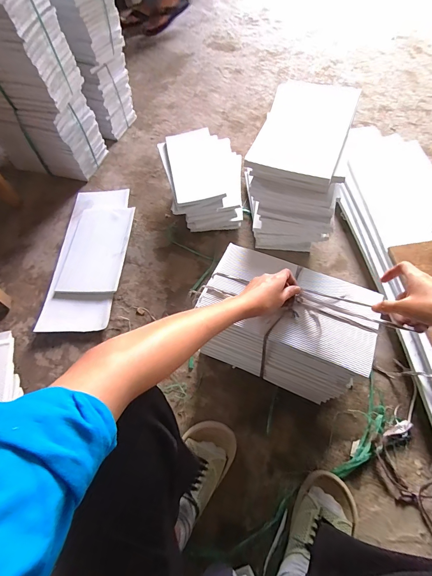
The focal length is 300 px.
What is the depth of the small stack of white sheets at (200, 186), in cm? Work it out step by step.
Edge pixels: (200, 128), (200, 231)
Actual size ≈ 30.3 cm
Size in pixels = 231 − 128 = 103 px
Distance = focal length × actual size / size in pixels = 300 × 30.3 / 103 = 88.3 cm
